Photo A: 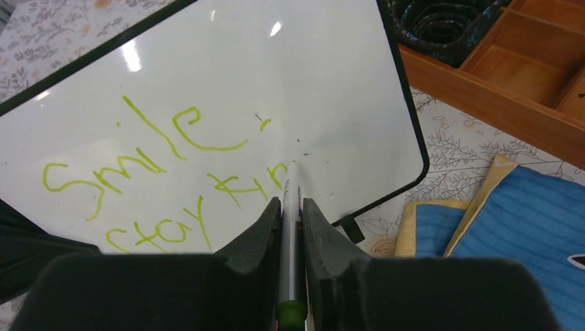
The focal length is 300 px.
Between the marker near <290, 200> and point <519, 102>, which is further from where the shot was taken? point <519, 102>
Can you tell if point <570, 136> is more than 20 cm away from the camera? Yes.
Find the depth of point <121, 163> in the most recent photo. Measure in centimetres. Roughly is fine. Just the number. 21
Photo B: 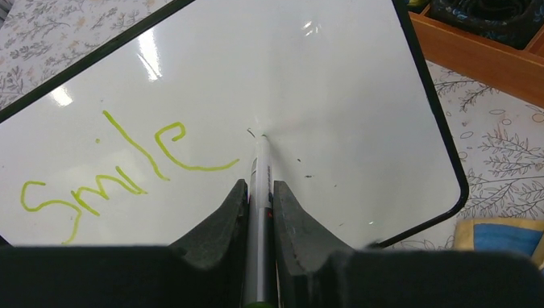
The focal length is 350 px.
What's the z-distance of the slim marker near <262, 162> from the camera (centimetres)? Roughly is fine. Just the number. 18
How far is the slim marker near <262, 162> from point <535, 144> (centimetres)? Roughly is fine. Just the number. 23
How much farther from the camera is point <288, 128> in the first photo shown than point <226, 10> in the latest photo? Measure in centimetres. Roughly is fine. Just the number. 5
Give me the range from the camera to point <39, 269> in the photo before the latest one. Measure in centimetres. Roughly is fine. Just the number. 23
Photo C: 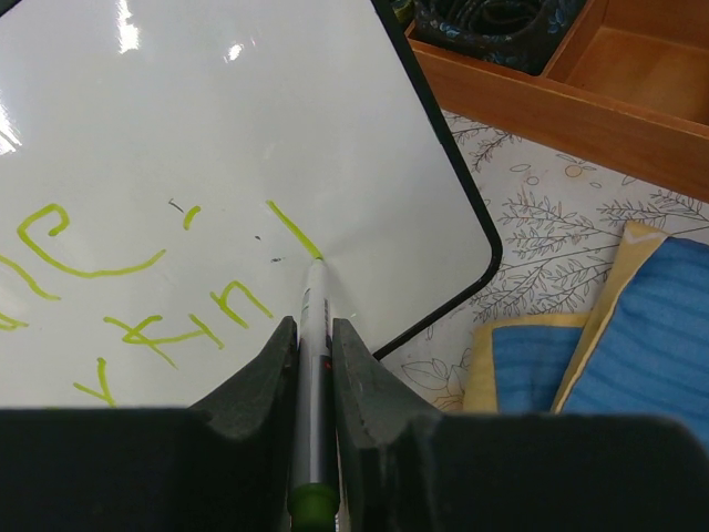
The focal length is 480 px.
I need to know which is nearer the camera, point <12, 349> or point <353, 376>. point <353, 376>
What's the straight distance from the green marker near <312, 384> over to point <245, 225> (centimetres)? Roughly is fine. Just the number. 10
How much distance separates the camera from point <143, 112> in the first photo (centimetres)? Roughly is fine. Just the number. 20
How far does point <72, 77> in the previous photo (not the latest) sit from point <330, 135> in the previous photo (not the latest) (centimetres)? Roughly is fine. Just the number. 15
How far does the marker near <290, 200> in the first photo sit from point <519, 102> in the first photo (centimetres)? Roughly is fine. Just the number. 23
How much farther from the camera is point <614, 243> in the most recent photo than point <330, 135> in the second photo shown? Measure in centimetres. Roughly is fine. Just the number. 5
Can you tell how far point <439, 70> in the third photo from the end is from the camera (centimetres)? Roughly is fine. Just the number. 29
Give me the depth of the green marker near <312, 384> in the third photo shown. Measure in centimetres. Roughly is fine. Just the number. 11
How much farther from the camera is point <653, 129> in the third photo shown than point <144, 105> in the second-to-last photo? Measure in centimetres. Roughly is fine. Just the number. 4
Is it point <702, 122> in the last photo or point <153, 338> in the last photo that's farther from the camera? point <702, 122> in the last photo
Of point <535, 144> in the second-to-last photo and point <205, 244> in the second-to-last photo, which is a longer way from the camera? point <535, 144> in the second-to-last photo
